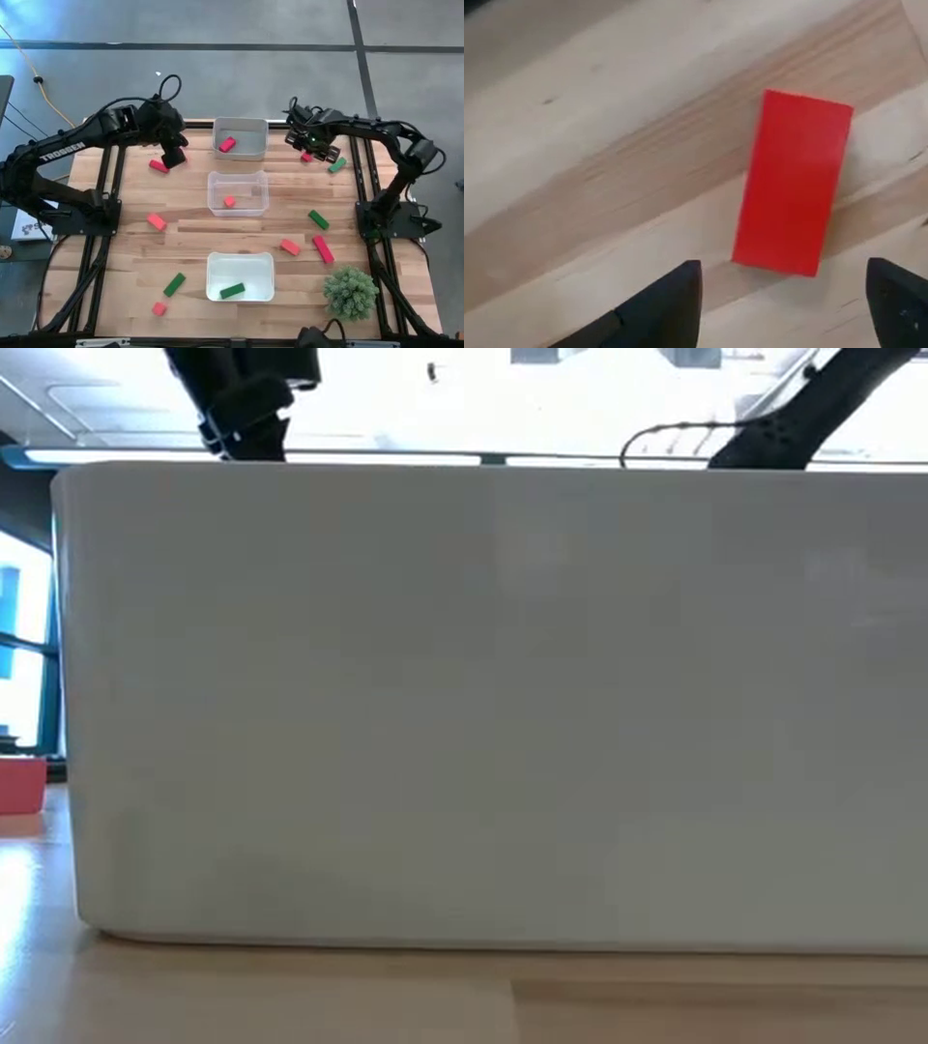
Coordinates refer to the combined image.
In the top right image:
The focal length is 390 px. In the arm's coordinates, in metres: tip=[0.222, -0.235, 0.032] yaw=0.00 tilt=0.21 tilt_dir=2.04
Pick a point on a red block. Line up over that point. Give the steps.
Red block: at (794, 181)
Going straight down, the gripper lands at: (789, 246)
Offset right in the picture ≈ 0.001 m
Offset up in the picture ≈ 0.022 m
Picture right, in the arm's axes = (cos(yaw), sin(yaw)) = (cos(0.00), sin(0.00)) = (1.000, 0.000)
Picture up, in the arm's axes = (-sin(yaw), cos(yaw)) = (0.000, 1.000)
Move = offset right · picture right + offset up · picture up = 0.001 · (1.000, 0.000) + 0.022 · (0.000, 1.000) = (0.001, 0.022) m
Target = tip + move = (0.222, -0.235) + (0.001, 0.022) = (0.223, -0.213) m
Distance to move = √(0.001² + 0.022²) = 0.022 m
Lined up already (within 0.02 m)? 0.022 ≥ 0.02, so no
